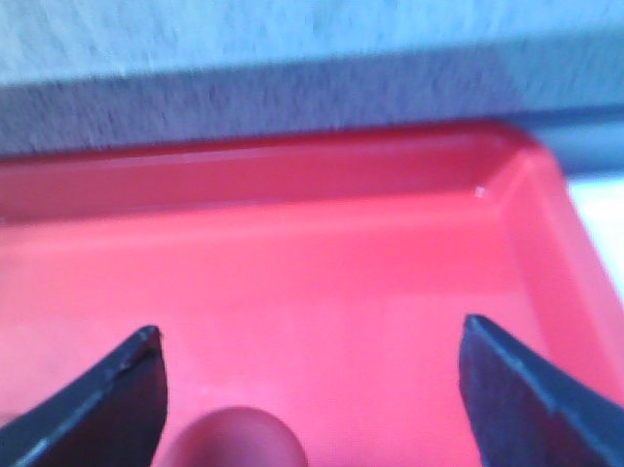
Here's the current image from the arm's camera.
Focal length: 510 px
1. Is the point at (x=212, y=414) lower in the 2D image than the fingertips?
Yes
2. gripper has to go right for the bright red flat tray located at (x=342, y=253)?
Yes
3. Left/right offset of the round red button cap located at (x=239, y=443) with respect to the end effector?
Left: 2.0 centimeters
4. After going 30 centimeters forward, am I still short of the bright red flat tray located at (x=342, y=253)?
No
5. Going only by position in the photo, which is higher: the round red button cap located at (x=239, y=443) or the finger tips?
The finger tips
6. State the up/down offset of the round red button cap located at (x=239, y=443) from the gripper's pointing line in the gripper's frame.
Down: 2.5 centimeters
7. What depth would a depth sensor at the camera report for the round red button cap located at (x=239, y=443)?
~12.6 centimeters
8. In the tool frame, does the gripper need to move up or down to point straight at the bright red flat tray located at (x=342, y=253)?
Down
